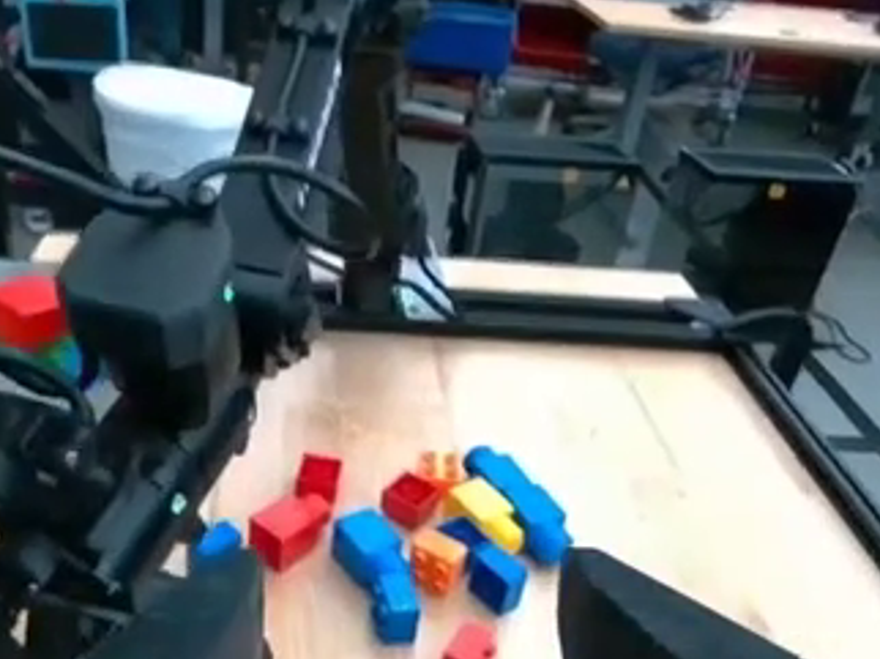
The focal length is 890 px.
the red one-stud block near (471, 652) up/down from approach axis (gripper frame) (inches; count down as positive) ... 9.9
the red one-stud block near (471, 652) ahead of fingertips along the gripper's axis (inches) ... 13.7
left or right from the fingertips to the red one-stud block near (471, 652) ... right
